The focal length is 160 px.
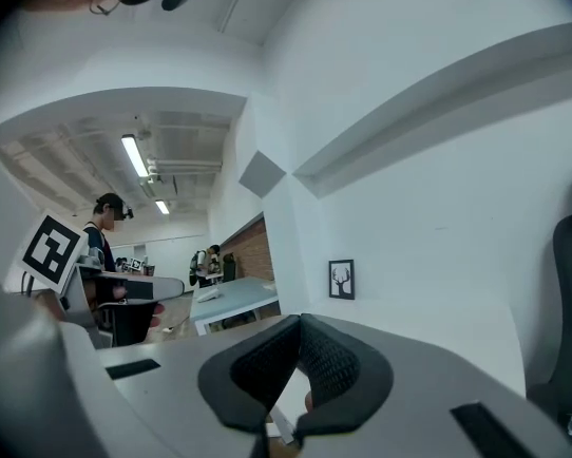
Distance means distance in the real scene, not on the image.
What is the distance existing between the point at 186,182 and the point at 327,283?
3927 millimetres

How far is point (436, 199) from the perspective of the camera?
41.4cm

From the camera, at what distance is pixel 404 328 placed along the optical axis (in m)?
0.362

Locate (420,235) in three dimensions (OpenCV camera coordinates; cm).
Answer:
(50.1, 2.3, 47.2)

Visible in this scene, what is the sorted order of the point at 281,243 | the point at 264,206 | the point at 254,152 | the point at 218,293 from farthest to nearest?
the point at 218,293
the point at 264,206
the point at 281,243
the point at 254,152

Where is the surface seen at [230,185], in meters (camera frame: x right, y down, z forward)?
(-0.817, -0.641, 2.262)

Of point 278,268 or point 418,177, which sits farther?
point 278,268

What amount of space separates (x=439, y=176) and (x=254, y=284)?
5.664ft

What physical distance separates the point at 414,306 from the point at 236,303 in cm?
110.2

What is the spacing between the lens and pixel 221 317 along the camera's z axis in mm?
957

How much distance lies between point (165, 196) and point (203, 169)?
73.49 inches

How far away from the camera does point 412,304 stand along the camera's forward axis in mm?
478

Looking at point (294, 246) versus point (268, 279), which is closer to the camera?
point (294, 246)

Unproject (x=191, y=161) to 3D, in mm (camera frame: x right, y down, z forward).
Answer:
(-1713, -1201, 2575)

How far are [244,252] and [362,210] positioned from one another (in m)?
1.994

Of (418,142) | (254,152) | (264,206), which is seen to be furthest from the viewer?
(264,206)

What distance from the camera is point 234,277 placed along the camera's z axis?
8.661 ft

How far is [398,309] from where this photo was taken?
0.480 metres

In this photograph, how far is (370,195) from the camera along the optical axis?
0.647m

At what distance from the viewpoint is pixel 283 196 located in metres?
0.923

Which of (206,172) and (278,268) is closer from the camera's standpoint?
(278,268)

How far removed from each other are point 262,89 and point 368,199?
1.048 m

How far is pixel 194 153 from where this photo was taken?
277.5 centimetres
